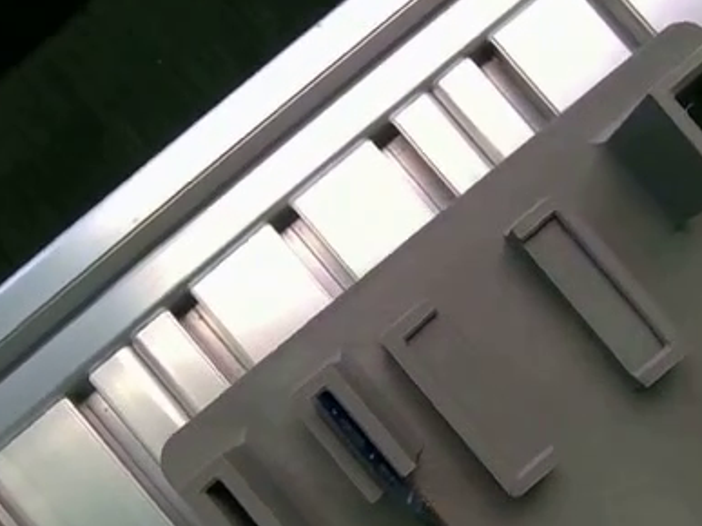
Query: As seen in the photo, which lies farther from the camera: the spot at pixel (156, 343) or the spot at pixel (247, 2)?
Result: the spot at pixel (247, 2)
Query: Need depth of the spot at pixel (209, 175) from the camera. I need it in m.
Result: 0.224 m
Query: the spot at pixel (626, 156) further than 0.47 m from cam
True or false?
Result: false
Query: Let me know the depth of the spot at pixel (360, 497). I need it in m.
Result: 0.201 m
